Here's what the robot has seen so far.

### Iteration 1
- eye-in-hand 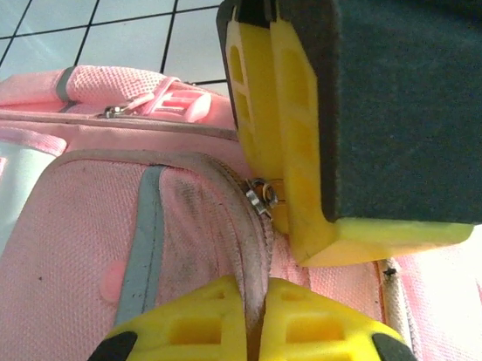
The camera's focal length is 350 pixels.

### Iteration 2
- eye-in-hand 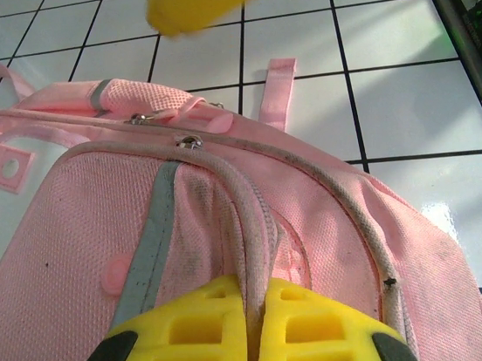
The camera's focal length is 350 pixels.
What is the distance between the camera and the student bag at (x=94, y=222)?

approximately 13.5 cm

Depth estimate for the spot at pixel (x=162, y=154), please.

approximately 12.6 cm

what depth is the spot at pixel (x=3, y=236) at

approximately 18.4 cm

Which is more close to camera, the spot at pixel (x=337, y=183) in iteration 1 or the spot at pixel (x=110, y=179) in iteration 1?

the spot at pixel (x=337, y=183) in iteration 1

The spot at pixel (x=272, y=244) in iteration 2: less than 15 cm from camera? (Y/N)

Y

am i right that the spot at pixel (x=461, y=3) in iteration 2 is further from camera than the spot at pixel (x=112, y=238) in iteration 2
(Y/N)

Y

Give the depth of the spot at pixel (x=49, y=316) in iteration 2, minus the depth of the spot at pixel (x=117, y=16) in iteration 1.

-24.6 cm

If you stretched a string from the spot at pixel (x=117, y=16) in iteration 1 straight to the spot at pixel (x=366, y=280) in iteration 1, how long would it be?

approximately 38.3 cm

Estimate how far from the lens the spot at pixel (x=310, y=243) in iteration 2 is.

approximately 11.1 cm

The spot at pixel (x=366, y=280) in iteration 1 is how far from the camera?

approximately 10.4 cm

